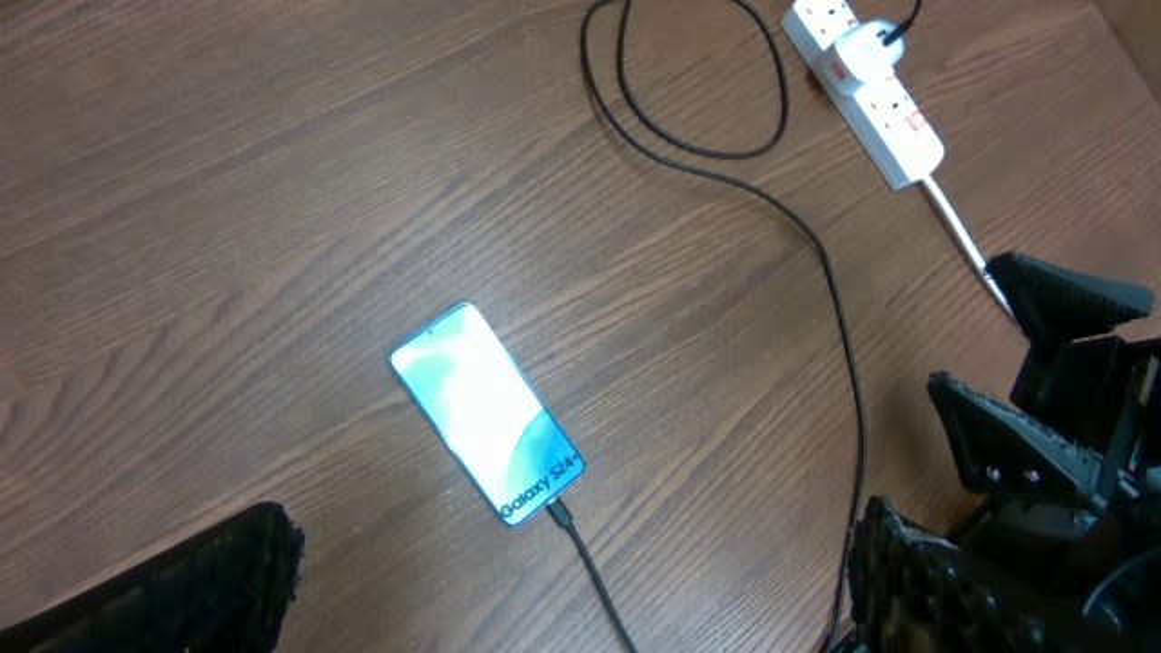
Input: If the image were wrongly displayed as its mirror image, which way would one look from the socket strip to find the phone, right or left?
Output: right
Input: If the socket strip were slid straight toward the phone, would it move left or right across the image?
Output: left
